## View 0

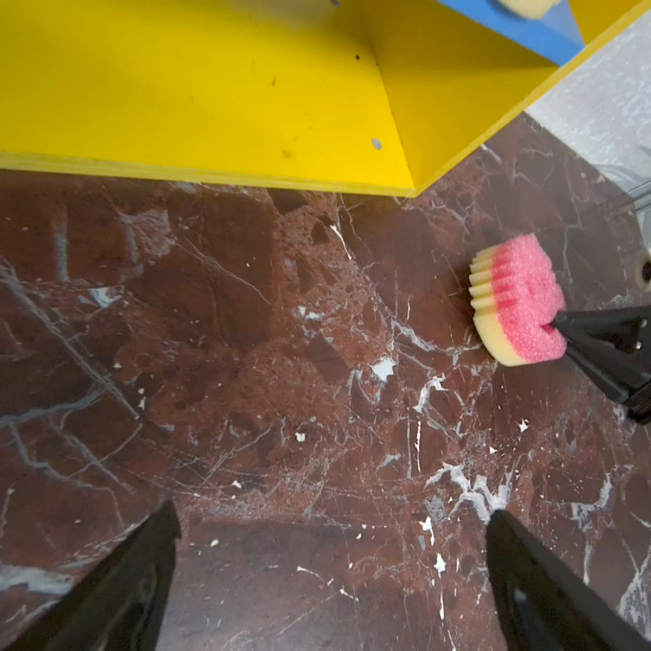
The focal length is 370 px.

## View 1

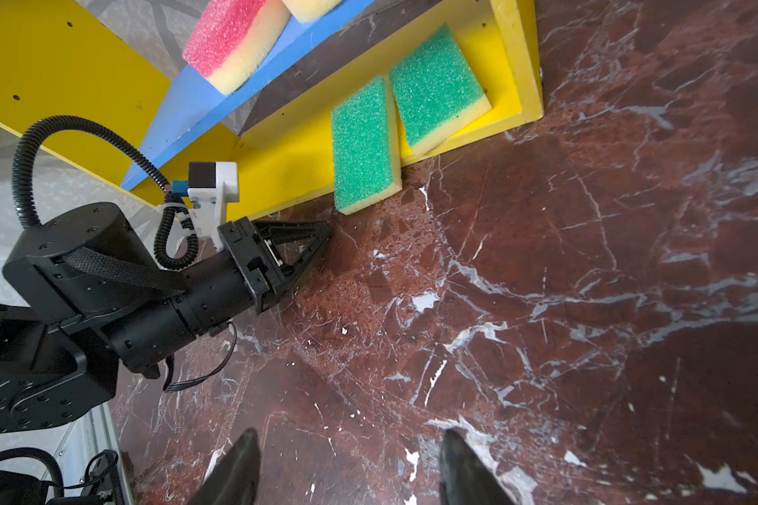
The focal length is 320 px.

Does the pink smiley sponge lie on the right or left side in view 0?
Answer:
right
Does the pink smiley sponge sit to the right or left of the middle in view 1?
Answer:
left
